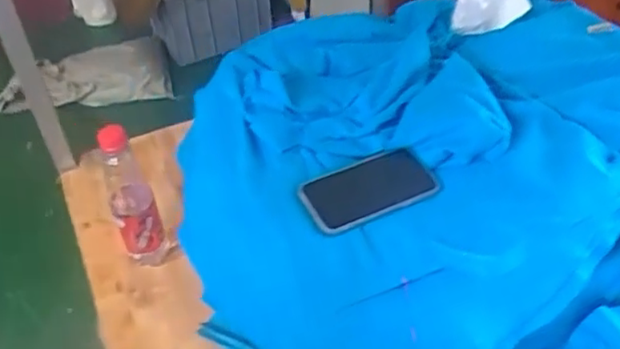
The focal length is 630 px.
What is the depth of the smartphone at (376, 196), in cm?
68.1
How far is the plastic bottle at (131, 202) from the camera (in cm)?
78.2
